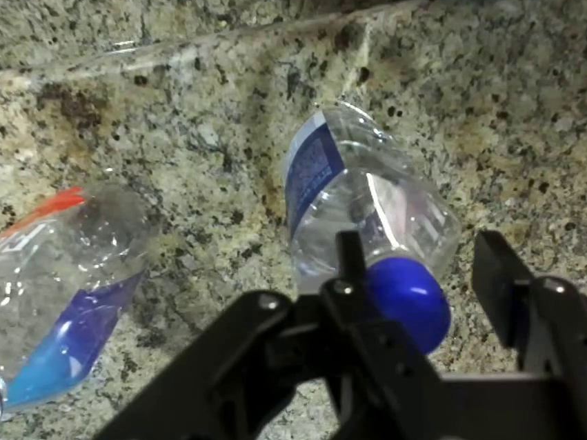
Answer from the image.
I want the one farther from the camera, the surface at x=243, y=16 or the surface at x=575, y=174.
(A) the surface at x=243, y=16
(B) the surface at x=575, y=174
A
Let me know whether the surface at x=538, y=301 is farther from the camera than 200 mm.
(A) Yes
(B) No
B
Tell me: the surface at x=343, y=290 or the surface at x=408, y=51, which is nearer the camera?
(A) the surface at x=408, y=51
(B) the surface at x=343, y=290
B
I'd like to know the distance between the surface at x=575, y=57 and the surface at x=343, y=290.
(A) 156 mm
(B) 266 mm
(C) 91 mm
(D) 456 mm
B
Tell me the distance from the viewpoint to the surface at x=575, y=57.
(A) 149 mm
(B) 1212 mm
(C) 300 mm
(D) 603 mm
C
